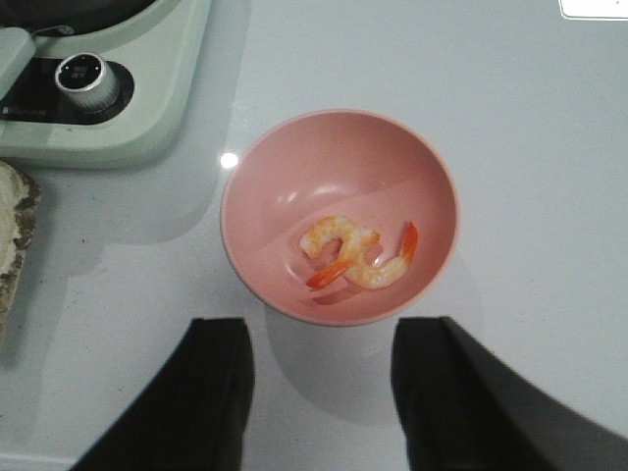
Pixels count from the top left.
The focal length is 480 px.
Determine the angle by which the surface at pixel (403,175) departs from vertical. 32°
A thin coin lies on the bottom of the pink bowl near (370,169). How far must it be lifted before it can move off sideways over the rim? 4.8cm
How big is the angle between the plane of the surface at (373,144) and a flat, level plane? 63°
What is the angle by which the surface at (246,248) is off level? 69°
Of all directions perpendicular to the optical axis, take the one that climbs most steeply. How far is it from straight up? 67°
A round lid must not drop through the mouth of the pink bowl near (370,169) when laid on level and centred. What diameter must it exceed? 12.6cm
